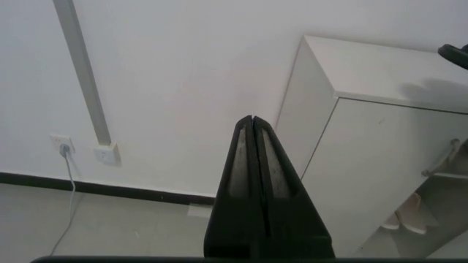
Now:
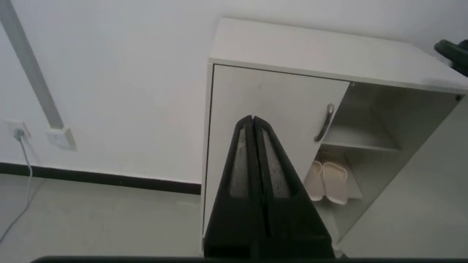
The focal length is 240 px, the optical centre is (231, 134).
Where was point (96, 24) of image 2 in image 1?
[162, 40]
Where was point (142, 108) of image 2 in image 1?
[198, 126]
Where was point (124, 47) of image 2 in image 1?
[189, 63]
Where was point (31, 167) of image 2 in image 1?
[73, 182]
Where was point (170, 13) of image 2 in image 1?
[244, 29]
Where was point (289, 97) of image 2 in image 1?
[410, 132]
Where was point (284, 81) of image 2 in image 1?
[411, 115]
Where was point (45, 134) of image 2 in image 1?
[91, 150]
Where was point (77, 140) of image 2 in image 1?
[124, 157]
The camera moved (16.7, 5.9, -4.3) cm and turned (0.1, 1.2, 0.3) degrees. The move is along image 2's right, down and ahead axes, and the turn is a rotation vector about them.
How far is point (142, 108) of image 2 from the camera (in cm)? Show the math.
Same point in image 1: (198, 126)
Lens distortion: small
Without the rotation = (198, 126) rotated by (-0.1, -1.2, -0.3) degrees = (193, 127)
Shift in x = 193 − 142 = 51 px
Pixels from centre = 193 − 231 = -38 px
Depth = (focal length × move right − pixels from centre × move ahead) / shift = (240 × 16.7 − (-38) × (-4.3)) / 51 = (4008 − 163.4) / 51 = 3844.6 / 51 = 75.4 cm
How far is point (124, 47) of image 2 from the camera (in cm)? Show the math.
Same point in image 1: (189, 63)
Lens distortion: small
Without the rotation = (189, 63) rotated by (-0.1, -1.2, -0.3) degrees = (183, 63)
Shift in x = 183 − 124 = 59 px
Pixels from centre = 183 − 231 = -48 px
Depth = (focal length × move right − pixels from centre × move ahead) / shift = (240 × 16.7 − (-48) × (-4.3)) / 59 = (4008 − 206.4) / 59 = 3801.6 / 59 = 64.4 cm
